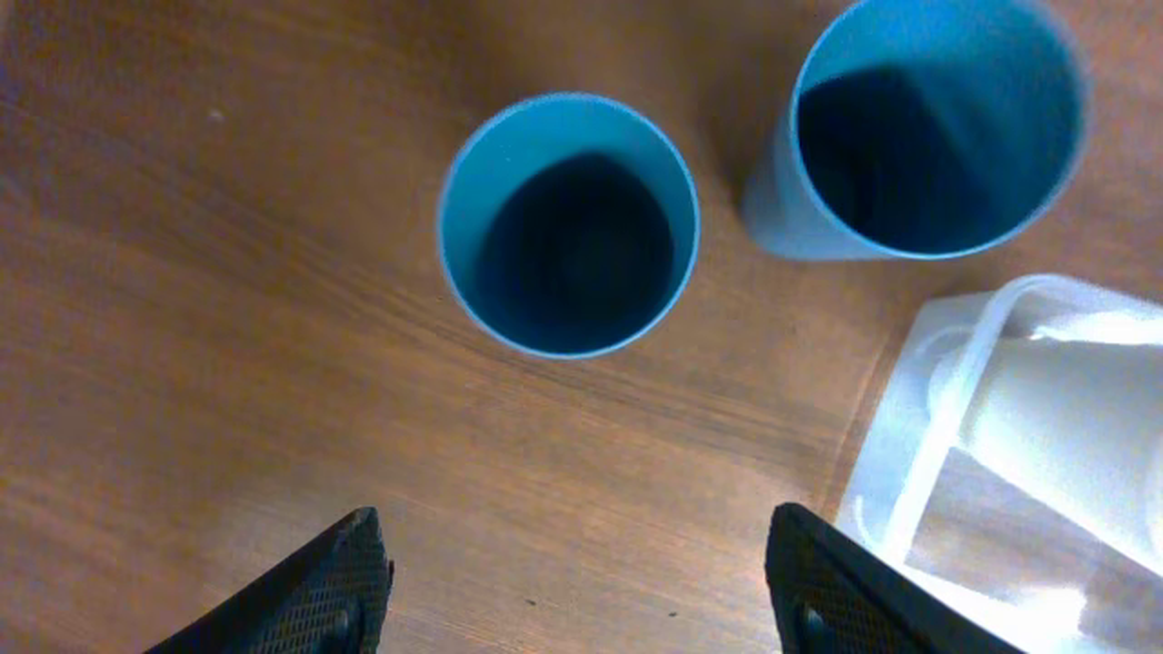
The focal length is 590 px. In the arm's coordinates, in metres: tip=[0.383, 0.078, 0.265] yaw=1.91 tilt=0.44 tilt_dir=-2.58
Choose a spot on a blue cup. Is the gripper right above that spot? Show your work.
Blue cup: pixel (567, 200)
Where the gripper would land: (627, 371)
Offset right in the image: about -0.034 m
Offset up in the image: about 0.100 m
Image right, in the arm's axes = (cos(yaw), sin(yaw)) = (cos(1.91), sin(1.91)) = (-0.333, 0.943)
Image up, in the arm's axes = (-sin(yaw), cos(yaw)) = (-0.943, -0.333)
Move = offset right * image right + offset up * image up = -0.034 * (-0.333, 0.943) + 0.100 * (-0.943, -0.333) = (-0.083, -0.065) m
Goal = tip + move = (0.383, 0.078) + (-0.083, -0.065) = (0.300, 0.013) m
Distance to move = sqrt((-0.083)^2 + (-0.065)^2) = 0.105 m
Lined up (within 0.02 m)? 0.105 >= 0.02, so no
